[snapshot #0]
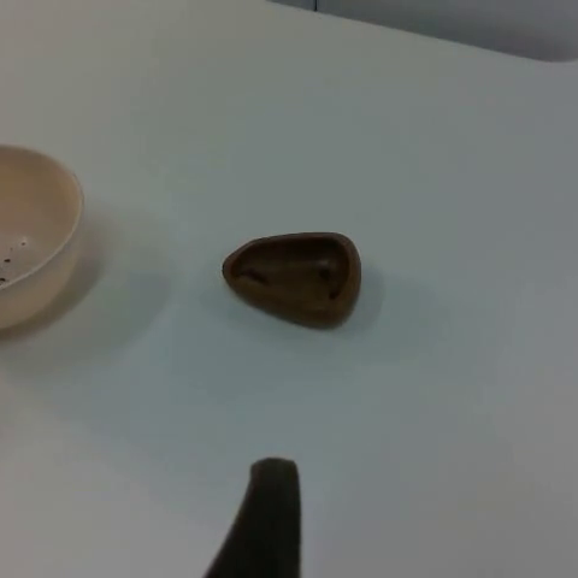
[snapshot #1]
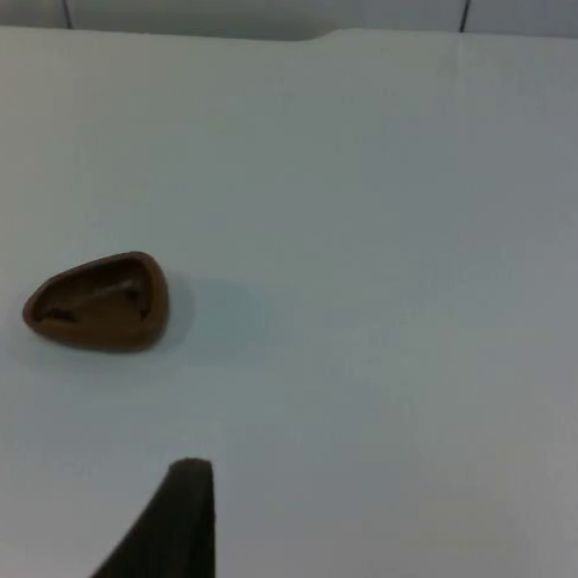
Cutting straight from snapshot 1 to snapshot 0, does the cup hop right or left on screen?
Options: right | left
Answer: right
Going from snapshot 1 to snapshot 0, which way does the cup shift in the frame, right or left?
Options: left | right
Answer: right
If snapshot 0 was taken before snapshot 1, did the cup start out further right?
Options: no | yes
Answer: yes
